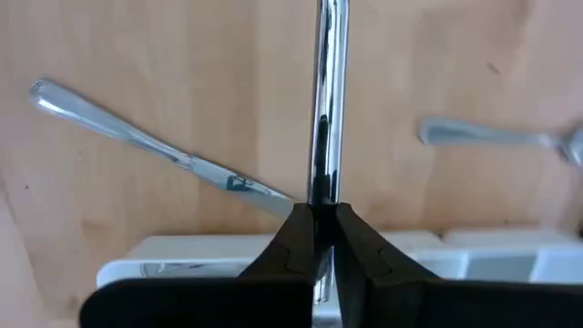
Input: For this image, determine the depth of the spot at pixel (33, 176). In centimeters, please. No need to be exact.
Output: 21
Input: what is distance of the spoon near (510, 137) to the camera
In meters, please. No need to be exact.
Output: 0.23
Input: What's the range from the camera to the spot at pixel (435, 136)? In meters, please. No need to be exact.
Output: 0.23
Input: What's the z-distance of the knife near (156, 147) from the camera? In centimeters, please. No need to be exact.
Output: 21
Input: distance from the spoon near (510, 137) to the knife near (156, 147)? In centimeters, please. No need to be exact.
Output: 27
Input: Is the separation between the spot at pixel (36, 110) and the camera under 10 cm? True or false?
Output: False
